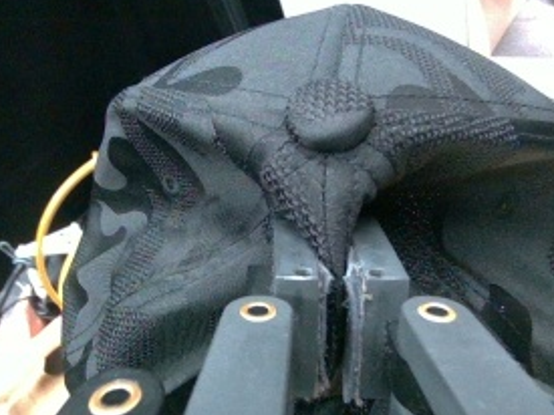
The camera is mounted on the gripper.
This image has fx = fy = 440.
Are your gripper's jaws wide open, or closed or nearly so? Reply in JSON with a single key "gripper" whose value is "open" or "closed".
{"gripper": "closed"}
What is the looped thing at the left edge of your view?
A thin yellow-orange cable or tube
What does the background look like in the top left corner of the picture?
Dark, almost black
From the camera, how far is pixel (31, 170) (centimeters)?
140.2 cm.
